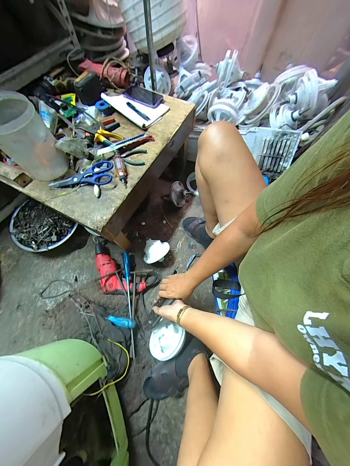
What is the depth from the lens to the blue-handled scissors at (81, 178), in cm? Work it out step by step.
Edges: (48, 185), (112, 176)
Actual span across the line of sight ≈ 20.0 cm
Apparent span = √((112 - 48)² + (185 - 176)²) = 65 px
Focal length ≈ 170 px
Depth = focal length × actual span / apparent span = 170 × 20.0 / 65 = 52.3 cm
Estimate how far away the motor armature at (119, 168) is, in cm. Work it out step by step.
Edges: (117, 151), (124, 186)
Actual span across the line of sight ≈ 11.5 cm
Apparent span = √((124 - 117)² + (186 - 151)²) = 36 px
Depth = focal length × actual span / apparent span = 170 × 11.5 / 36 = 54.3 cm
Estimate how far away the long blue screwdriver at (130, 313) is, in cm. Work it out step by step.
Edges: (125, 251), (132, 359)
Actual span across the line of sight ≈ 42.8 cm
Apparent span = √((132 - 125)² + (359 - 251)²) = 108 px
Depth = focal length × actual span / apparent span = 170 × 42.8 / 108 = 67.4 cm
